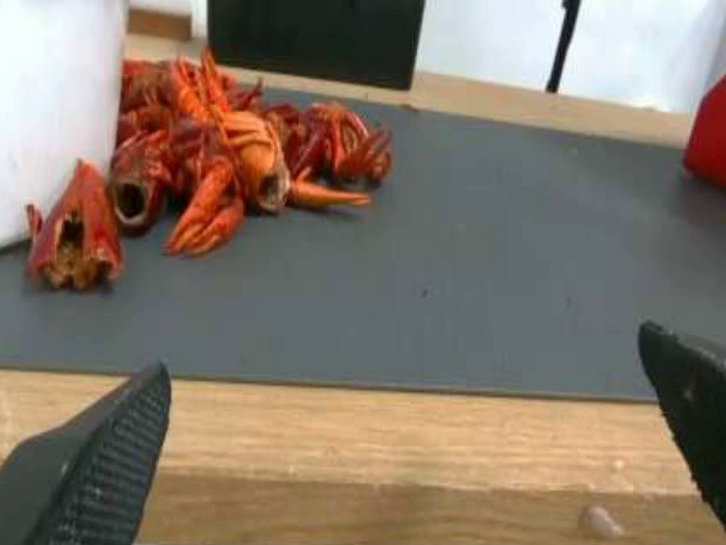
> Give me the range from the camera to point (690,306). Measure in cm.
around 29.2 centimeters
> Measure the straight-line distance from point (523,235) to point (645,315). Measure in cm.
around 8.1 centimeters
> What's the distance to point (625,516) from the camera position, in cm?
around 17.9 centimeters
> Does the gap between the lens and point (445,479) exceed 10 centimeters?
yes
